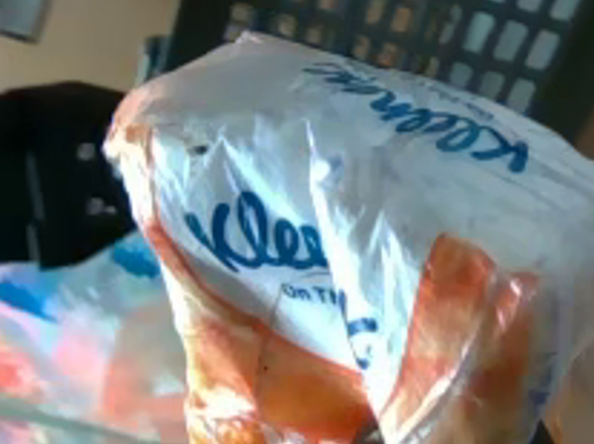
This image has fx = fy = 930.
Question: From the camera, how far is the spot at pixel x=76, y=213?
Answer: 368 millimeters

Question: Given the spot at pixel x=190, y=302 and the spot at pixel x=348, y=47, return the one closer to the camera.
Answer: the spot at pixel x=190, y=302

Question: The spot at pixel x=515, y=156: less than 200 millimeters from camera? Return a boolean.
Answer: true

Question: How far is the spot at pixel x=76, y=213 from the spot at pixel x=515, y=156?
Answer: 303 millimeters

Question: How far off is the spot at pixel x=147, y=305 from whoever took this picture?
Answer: 1224 millimeters

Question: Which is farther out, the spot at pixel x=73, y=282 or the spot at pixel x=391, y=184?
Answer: the spot at pixel x=73, y=282

